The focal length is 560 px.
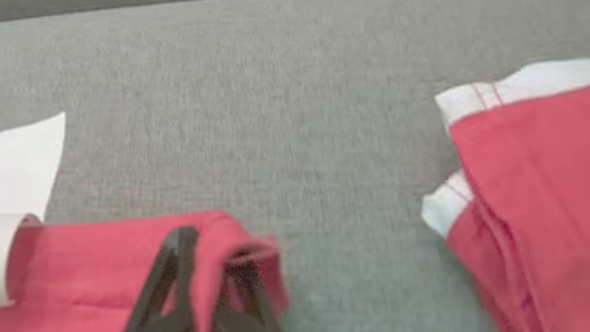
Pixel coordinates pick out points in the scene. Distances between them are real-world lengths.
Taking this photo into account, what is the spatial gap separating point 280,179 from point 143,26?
119mm

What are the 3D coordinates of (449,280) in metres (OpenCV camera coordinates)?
(0.045, 0.035, 0.176)

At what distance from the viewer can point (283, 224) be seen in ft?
0.61

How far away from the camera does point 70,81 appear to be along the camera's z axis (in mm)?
234

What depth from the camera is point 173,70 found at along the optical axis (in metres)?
0.24

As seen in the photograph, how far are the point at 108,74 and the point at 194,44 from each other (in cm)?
4.0

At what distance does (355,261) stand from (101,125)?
0.11 metres

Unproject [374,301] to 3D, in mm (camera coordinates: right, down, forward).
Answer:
(23, 41, 171)

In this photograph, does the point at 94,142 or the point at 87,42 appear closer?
the point at 94,142

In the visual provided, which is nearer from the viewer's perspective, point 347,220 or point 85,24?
point 347,220

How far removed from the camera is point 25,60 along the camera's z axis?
0.25 meters

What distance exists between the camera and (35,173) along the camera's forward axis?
7.80 inches

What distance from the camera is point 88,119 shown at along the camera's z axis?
0.22 meters

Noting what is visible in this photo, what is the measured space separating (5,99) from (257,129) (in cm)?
11.2

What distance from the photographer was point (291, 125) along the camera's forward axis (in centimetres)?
21.3

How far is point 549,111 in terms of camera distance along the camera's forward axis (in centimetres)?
17.2

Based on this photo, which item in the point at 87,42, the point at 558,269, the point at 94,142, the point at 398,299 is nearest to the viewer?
the point at 558,269
